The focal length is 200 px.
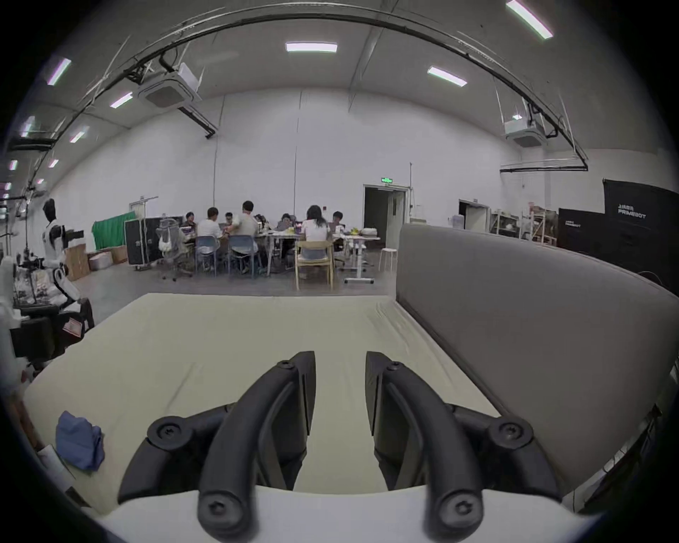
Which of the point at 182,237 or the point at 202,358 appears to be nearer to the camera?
the point at 202,358

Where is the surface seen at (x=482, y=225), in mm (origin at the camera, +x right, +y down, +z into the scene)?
(6328, -2060, 7287)

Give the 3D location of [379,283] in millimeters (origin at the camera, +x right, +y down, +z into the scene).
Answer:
(696, 193, 3406)

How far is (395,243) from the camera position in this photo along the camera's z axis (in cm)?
702.7

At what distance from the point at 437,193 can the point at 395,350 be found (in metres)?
7.199

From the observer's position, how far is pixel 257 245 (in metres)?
3.413

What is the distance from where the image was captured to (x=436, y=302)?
858mm

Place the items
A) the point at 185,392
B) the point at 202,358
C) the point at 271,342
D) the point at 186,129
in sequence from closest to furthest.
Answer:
the point at 185,392
the point at 202,358
the point at 271,342
the point at 186,129

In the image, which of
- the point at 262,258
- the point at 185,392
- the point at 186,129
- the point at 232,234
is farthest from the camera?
the point at 186,129

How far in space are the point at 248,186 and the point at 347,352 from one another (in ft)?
20.209

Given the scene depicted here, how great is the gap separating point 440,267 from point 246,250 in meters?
3.001

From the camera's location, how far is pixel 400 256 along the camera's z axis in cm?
128.7

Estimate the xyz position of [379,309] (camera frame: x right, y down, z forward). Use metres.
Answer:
(0.243, 0.226, 1.188)

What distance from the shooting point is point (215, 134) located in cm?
473.3

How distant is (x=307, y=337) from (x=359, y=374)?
321mm

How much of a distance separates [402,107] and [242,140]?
18.196ft

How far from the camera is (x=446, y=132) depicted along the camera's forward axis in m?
5.736

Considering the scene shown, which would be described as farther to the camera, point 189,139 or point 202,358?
point 189,139

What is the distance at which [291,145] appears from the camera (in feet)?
17.340

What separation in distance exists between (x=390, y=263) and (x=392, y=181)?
290.1cm

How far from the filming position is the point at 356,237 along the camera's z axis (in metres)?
3.122

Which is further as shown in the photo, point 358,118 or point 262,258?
point 358,118

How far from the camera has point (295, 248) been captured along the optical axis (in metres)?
3.055
